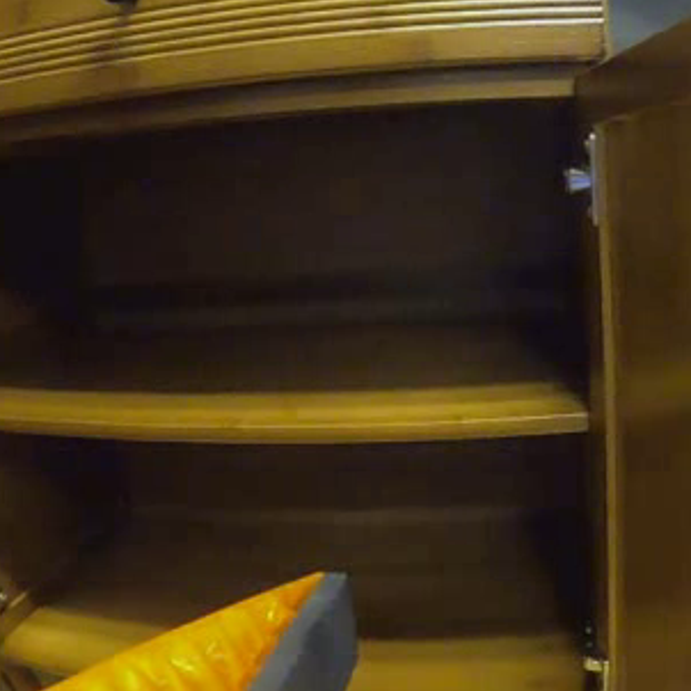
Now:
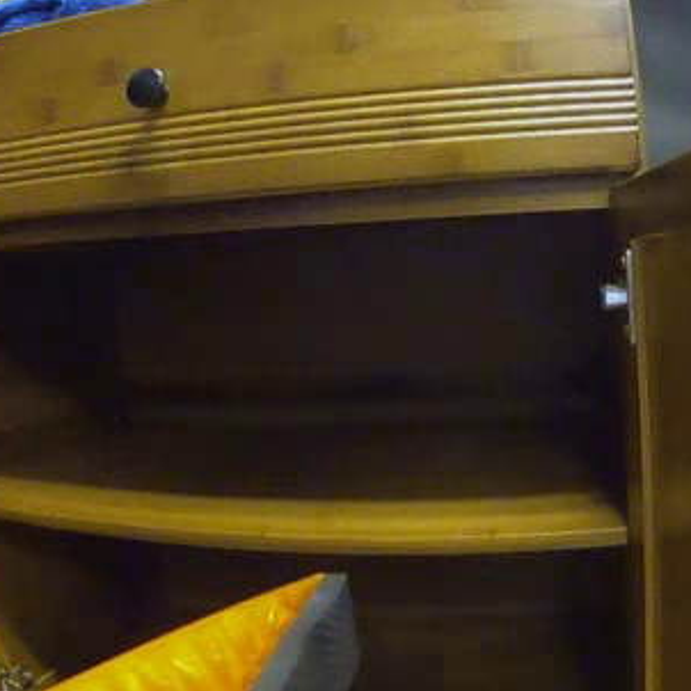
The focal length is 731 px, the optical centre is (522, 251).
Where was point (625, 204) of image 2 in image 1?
[589, 92]
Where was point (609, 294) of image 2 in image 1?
[573, 178]
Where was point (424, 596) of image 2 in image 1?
[392, 491]
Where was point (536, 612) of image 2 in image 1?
[496, 514]
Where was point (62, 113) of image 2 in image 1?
[36, 13]
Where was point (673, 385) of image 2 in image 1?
[634, 264]
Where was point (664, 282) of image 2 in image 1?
[627, 164]
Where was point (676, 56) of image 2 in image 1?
out of view
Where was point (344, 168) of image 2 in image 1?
[316, 57]
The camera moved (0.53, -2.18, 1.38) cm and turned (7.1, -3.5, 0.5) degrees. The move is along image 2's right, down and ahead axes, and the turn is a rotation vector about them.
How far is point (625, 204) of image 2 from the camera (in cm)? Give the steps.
Same point in image 1: (589, 92)
Lens distortion: too large to triangulate
Estimated depth: about 38.9 cm
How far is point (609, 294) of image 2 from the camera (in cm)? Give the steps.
Same point in image 1: (573, 178)
Lens distortion: too large to triangulate
Estimated depth: about 40.9 cm
